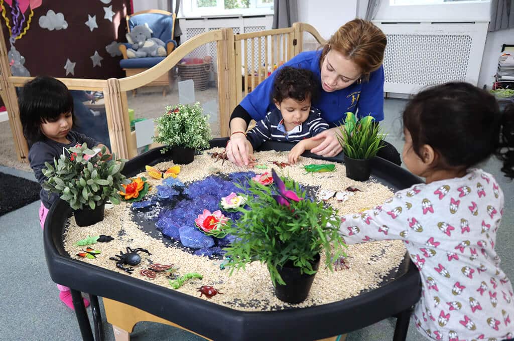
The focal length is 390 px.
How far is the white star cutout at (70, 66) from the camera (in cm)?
434.8
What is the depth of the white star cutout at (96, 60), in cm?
467.6
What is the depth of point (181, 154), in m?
1.549
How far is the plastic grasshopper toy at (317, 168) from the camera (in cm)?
149.9
